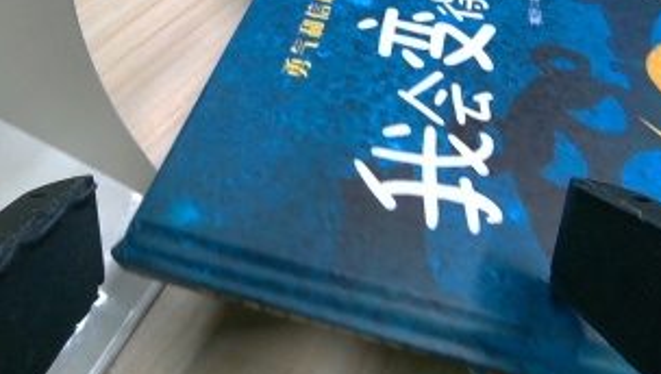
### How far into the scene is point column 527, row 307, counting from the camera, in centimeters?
9.0 cm

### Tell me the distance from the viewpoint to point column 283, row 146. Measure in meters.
0.103 m

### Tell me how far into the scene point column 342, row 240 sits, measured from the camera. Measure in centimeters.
9.2 cm

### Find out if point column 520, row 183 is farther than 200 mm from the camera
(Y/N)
N

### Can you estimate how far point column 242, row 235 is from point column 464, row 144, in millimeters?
55 mm

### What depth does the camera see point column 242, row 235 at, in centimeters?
8.9 cm

